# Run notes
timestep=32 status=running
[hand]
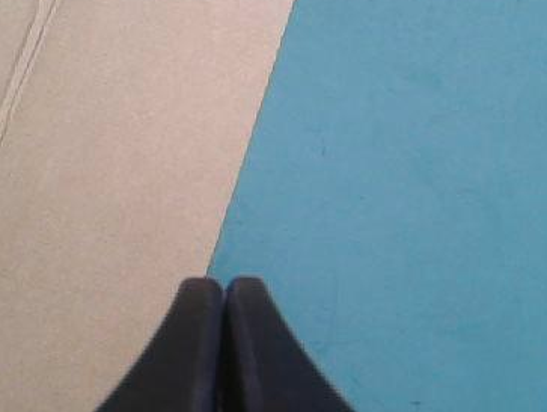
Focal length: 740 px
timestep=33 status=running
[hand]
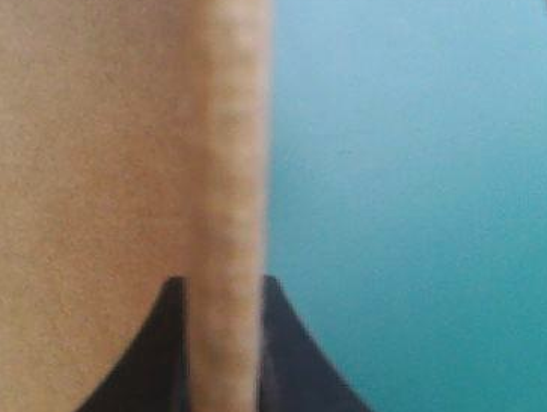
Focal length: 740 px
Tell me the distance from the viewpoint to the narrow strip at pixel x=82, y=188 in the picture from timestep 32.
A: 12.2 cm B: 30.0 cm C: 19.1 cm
B
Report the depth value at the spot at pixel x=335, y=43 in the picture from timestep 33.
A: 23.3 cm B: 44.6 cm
A
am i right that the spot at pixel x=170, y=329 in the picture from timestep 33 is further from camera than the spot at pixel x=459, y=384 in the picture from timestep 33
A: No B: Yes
A
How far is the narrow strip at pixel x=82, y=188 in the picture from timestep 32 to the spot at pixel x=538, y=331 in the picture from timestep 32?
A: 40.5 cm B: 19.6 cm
B
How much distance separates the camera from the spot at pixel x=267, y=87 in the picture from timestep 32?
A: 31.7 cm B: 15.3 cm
A
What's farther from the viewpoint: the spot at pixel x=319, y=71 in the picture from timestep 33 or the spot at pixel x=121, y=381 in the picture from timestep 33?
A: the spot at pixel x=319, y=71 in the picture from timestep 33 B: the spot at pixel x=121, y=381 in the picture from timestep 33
A
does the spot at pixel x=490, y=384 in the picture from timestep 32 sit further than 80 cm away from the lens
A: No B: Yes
A
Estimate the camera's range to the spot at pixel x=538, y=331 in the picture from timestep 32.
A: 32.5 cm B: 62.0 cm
A
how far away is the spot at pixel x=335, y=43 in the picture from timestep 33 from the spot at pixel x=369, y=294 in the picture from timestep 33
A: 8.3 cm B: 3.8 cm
A
